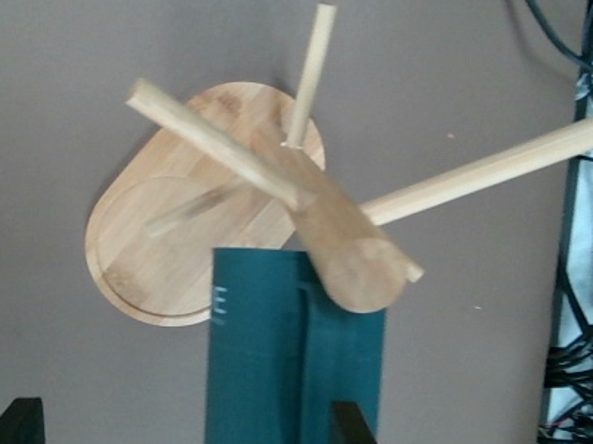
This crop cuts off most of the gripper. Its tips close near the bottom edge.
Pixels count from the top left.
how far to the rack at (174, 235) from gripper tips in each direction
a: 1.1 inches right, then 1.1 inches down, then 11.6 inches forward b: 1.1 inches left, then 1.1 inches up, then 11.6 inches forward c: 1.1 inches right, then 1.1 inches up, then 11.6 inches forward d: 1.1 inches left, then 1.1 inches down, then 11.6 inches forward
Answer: b
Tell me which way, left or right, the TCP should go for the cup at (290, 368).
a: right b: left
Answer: a
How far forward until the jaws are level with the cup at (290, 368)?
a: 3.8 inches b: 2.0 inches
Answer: b
